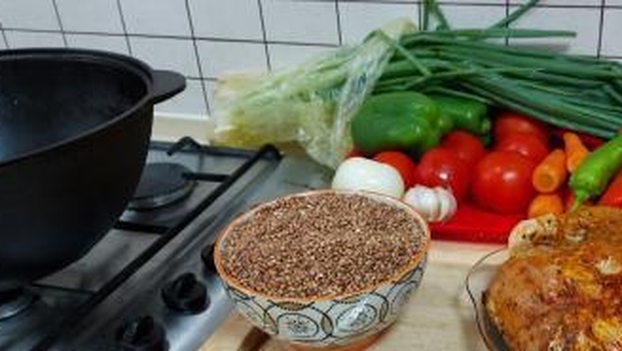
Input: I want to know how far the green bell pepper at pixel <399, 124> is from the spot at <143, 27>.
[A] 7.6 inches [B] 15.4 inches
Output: B
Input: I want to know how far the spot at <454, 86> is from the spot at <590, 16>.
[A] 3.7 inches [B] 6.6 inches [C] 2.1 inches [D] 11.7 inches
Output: B
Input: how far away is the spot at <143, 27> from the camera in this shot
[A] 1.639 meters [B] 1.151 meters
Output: B
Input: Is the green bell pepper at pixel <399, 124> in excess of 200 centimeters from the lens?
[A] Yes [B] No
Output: B
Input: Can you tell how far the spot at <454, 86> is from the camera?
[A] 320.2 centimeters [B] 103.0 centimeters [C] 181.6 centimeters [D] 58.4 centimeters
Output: B
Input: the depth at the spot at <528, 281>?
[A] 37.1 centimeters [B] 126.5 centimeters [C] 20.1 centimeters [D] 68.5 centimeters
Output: D
